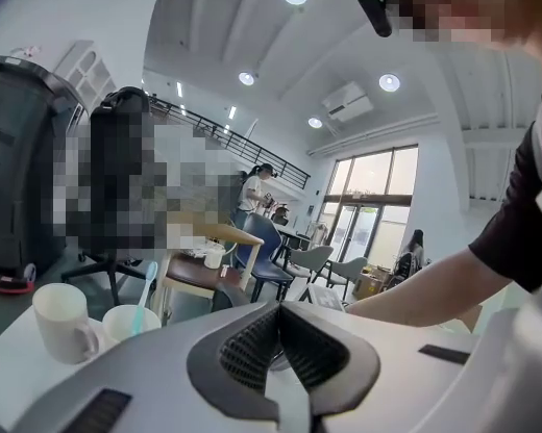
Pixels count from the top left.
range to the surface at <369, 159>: 187.4 in
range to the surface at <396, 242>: 128.6 in
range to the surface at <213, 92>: 193.9 in
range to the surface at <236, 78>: 187.5 in
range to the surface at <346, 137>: 193.6 in
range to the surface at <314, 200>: 242.2 in
